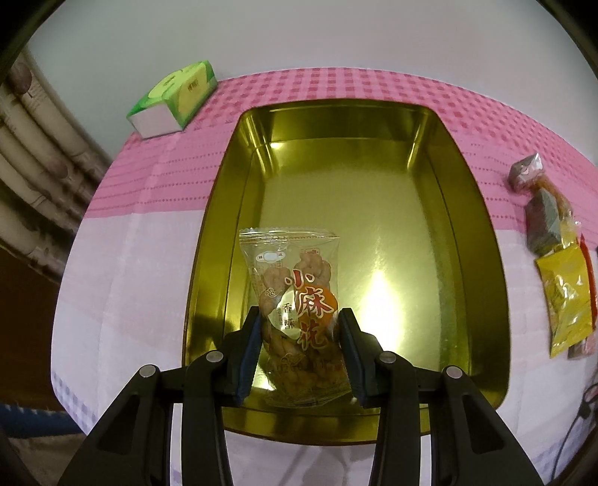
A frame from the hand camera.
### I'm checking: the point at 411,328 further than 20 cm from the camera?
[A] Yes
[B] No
[B]

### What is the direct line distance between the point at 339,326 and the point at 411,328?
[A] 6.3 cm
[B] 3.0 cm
[A]

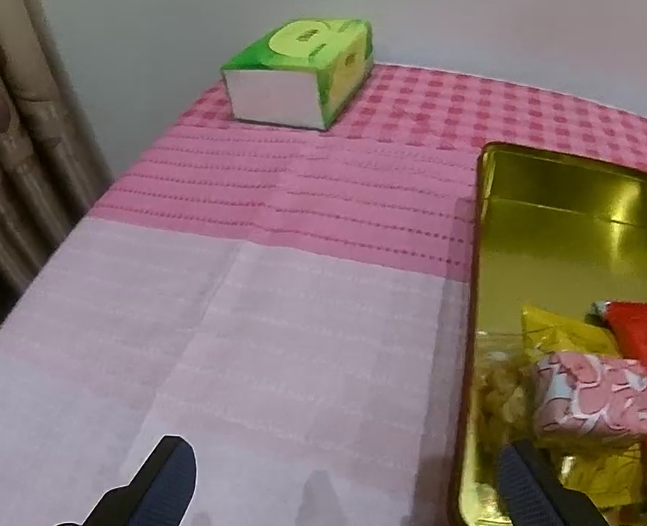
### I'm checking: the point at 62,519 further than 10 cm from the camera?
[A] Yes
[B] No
[A]

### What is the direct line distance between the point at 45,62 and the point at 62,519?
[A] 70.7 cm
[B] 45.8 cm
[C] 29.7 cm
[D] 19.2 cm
[A]

